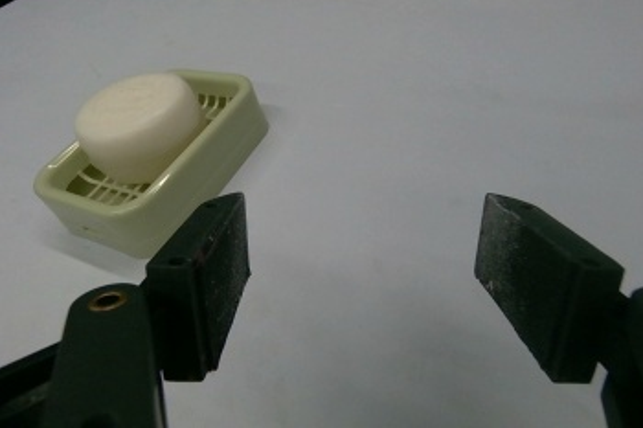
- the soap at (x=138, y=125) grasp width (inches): 2.5
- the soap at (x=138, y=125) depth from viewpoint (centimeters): 19.6
